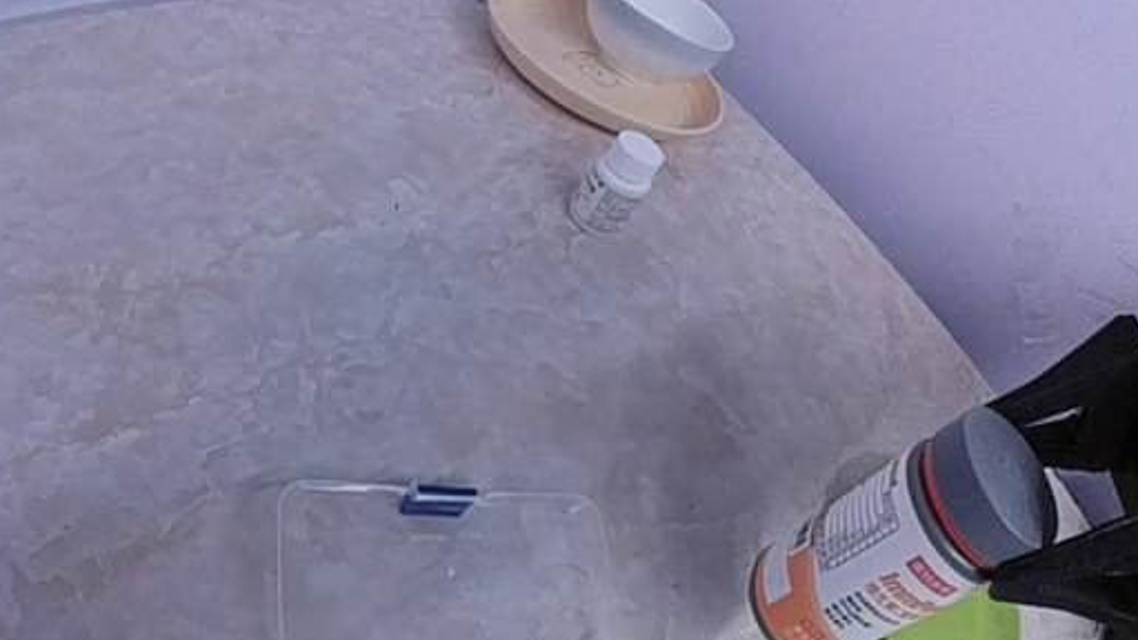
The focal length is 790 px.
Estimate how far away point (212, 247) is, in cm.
33.2
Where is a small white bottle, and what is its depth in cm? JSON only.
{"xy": [621, 176], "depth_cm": 41.7}
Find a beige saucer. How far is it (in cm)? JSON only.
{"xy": [536, 12], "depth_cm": 56.6}
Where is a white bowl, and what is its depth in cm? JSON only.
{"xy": [654, 32], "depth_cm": 51.4}
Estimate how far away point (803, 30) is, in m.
0.667
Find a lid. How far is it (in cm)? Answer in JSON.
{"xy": [383, 587], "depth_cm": 27.8}
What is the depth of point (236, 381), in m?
0.301
